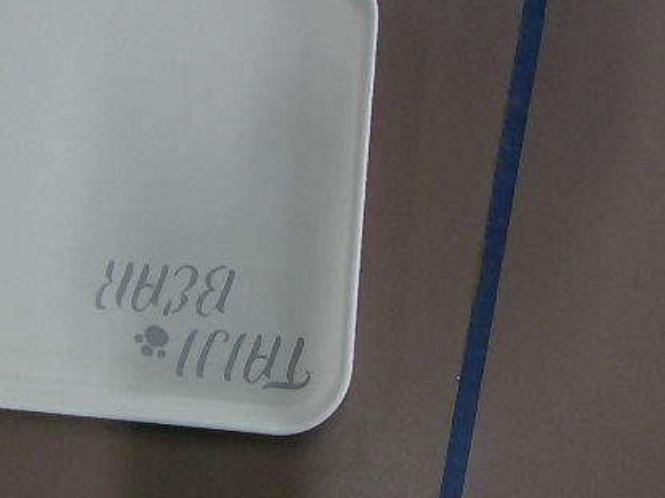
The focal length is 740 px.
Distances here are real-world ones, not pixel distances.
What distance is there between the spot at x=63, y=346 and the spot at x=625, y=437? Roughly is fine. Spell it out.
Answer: Two hundred sixty-six millimetres
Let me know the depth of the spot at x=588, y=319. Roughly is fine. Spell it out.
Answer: Three hundred forty millimetres
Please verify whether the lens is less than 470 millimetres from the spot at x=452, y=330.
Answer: Yes
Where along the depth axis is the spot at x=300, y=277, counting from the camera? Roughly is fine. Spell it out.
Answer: Three hundred forty-seven millimetres
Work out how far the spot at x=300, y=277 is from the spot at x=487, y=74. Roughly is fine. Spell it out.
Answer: One hundred twenty-seven millimetres
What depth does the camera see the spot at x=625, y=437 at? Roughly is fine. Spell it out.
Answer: Three hundred forty-three millimetres
